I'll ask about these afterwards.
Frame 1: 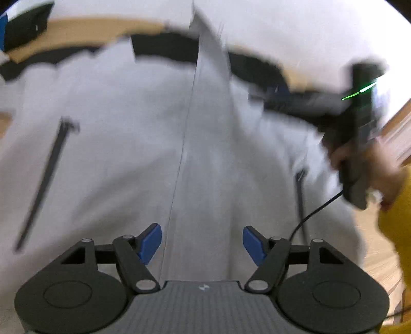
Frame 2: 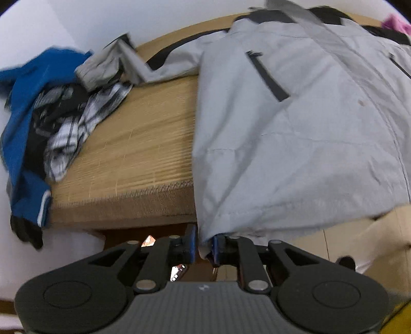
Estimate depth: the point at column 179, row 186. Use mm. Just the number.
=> 210
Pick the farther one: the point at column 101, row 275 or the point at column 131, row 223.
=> point at column 131, row 223
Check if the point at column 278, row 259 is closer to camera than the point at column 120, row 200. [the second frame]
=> yes
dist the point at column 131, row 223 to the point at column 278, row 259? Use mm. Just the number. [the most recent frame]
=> 228
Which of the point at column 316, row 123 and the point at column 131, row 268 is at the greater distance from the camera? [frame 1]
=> point at column 316, row 123
